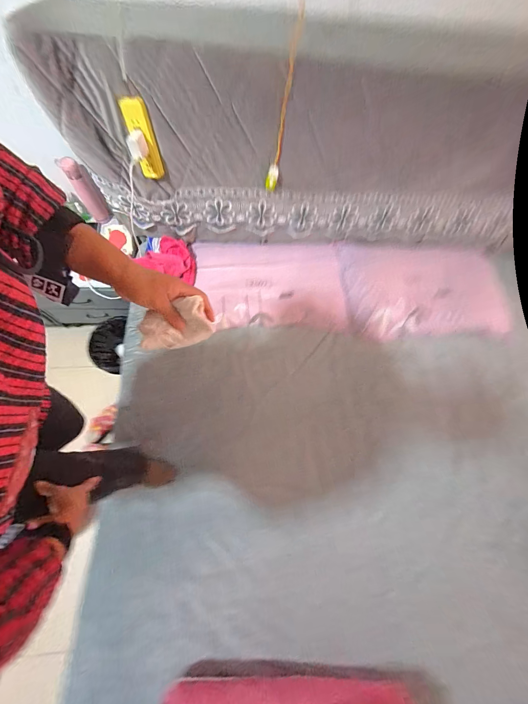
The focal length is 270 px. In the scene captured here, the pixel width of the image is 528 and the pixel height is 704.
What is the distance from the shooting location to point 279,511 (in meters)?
0.89

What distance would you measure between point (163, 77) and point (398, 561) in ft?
5.17

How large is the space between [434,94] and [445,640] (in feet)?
5.33

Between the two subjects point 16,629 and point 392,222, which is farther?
point 392,222

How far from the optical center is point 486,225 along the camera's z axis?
3.759 feet

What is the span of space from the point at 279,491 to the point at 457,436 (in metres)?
0.64

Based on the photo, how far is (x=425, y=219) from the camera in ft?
3.63

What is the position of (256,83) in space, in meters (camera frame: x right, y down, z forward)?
(-0.021, -0.727, 0.736)

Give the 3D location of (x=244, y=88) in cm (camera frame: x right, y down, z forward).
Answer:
(-5.4, -72.0, 74.3)

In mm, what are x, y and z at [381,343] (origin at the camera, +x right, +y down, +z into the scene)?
(478, -33, 1104)

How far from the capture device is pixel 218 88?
0.75 meters

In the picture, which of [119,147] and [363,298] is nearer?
[119,147]

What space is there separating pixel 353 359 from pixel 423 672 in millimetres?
936

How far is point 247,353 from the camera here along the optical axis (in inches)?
42.65

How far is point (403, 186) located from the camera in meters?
0.99

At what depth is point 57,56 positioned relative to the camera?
72.0cm

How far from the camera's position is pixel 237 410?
1.03m

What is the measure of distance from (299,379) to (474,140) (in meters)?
0.96

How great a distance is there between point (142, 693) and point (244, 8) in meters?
1.80

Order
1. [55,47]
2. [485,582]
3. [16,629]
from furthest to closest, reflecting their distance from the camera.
[485,582] → [55,47] → [16,629]

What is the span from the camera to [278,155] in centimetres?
90.3

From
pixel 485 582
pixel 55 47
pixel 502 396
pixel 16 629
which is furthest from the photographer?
pixel 502 396

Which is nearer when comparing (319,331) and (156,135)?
(156,135)
